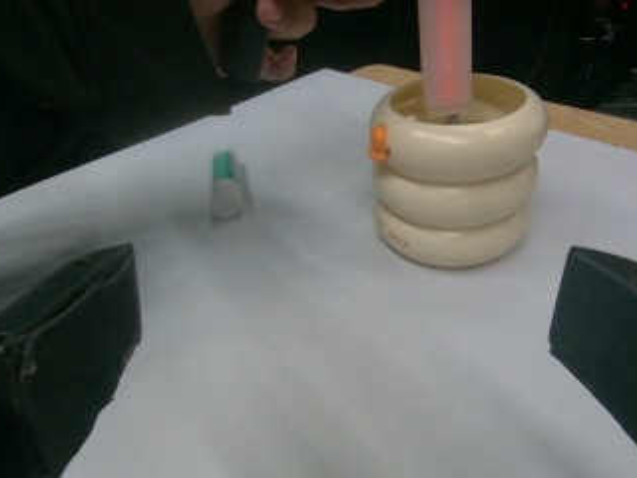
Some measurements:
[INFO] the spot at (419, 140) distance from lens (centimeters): 23.7
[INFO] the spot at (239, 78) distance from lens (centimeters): 25.9
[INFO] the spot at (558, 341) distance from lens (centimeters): 8.7
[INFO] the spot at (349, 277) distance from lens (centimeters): 29.6
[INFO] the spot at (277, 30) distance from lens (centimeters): 23.9
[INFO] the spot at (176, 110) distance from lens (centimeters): 22.9
